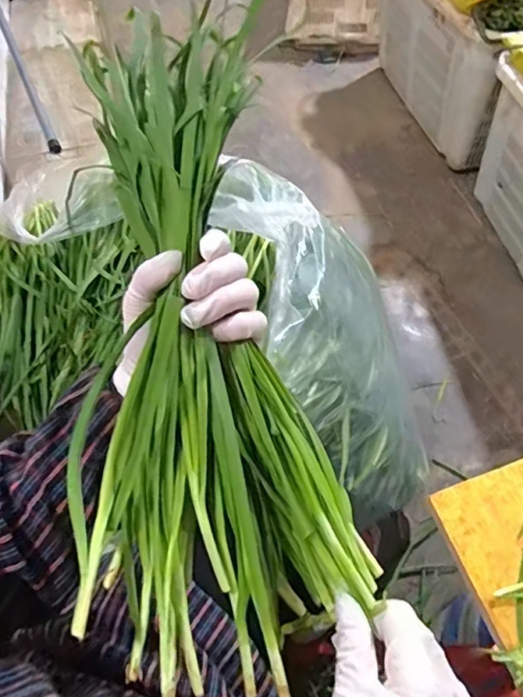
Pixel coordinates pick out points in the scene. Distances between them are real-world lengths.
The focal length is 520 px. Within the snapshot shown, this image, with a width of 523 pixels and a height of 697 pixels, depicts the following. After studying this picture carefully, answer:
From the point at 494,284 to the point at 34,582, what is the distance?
109.2cm

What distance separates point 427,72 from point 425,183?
31.5cm

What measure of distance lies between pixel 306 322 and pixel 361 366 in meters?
0.114

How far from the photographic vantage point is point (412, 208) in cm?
130.6

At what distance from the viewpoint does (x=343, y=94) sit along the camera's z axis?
1641mm

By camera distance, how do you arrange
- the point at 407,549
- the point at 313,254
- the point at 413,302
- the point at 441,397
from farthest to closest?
the point at 413,302
the point at 441,397
the point at 407,549
the point at 313,254

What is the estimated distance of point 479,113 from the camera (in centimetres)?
120.6

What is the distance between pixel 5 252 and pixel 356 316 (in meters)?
0.543

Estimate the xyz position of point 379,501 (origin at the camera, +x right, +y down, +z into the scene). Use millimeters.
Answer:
(163, 209, 726)

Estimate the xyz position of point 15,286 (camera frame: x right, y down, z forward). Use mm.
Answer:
(-366, -94, 773)

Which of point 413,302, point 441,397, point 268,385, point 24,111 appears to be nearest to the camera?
point 268,385

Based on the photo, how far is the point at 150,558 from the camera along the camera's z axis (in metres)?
0.286

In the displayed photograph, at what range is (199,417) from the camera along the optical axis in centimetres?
30.6

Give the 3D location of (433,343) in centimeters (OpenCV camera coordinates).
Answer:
(36.0, -1.3, 107.8)

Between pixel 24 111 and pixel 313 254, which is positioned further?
pixel 24 111

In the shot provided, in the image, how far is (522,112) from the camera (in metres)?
0.993

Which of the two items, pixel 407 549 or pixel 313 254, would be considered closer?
pixel 313 254

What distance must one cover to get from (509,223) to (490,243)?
0.098 meters

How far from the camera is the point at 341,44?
70.88 inches

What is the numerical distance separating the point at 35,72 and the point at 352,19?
3.702 ft

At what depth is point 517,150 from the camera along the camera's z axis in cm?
104.3

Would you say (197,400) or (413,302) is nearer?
(197,400)

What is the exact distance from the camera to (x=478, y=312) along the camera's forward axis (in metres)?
1.109
